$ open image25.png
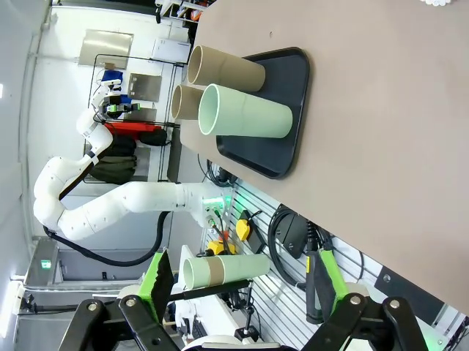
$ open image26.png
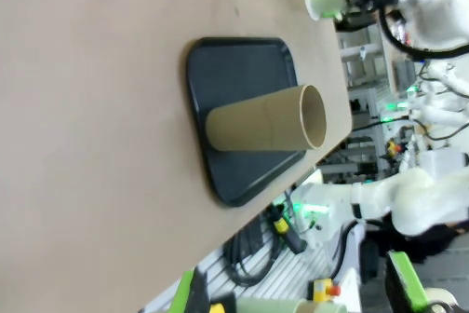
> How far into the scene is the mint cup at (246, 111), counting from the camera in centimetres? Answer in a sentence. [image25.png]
The photo places the mint cup at (246, 111) at a depth of 42.2 cm.
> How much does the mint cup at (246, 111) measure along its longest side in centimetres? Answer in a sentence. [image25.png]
At full length, the mint cup at (246, 111) measures close to 17.4 cm.
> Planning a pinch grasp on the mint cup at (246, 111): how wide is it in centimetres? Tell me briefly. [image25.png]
The width of the mint cup at (246, 111) is 7.5 cm.
